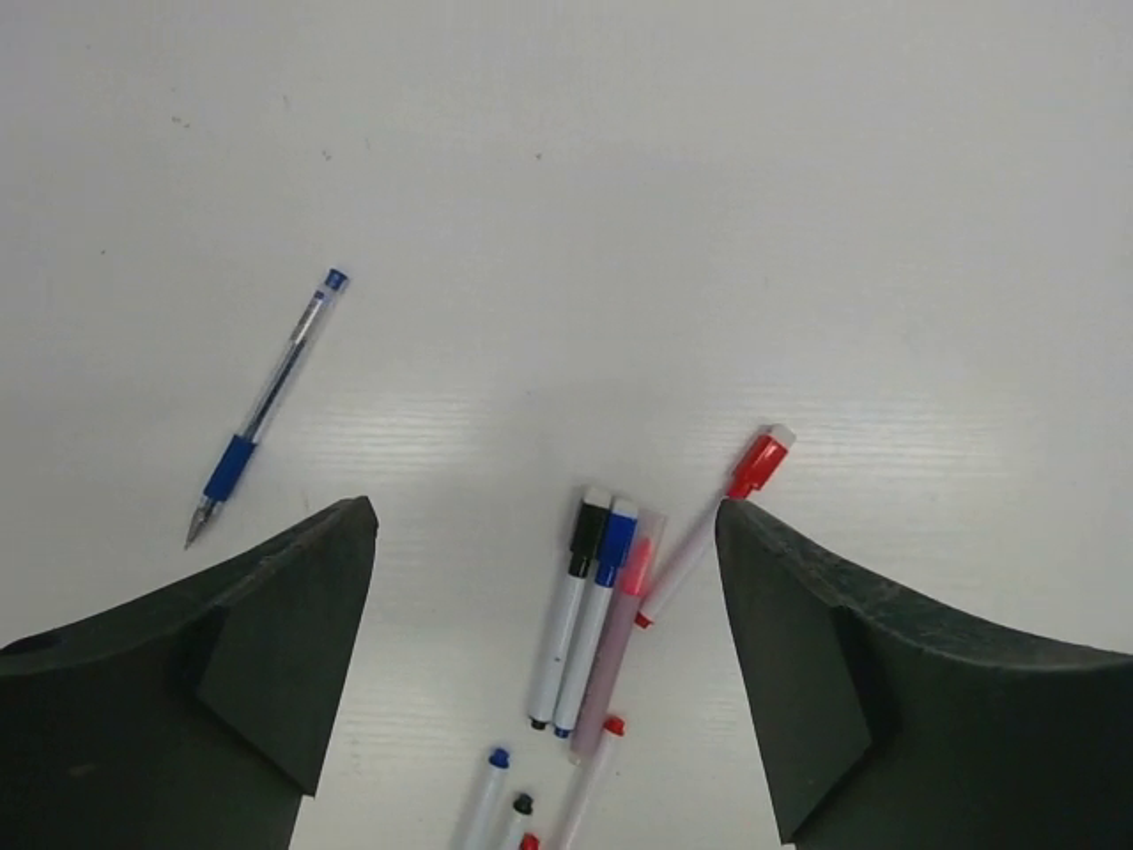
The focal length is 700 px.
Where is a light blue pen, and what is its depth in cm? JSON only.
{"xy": [241, 443], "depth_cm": 30.1}
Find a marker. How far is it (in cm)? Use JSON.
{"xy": [595, 503], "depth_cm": 31.3}
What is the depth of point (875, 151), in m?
0.329
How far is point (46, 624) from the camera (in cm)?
29.7
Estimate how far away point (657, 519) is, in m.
0.319
